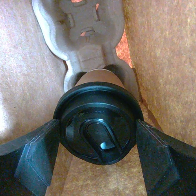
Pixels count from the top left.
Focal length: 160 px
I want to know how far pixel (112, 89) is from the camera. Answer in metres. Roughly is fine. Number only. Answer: 0.14
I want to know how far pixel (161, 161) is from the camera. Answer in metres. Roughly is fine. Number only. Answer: 0.08
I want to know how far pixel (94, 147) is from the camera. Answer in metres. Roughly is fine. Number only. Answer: 0.14
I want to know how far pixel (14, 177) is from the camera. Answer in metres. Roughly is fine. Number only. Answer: 0.07
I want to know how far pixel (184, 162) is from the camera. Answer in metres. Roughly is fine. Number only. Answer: 0.06
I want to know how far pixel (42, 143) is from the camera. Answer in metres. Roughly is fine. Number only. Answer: 0.10
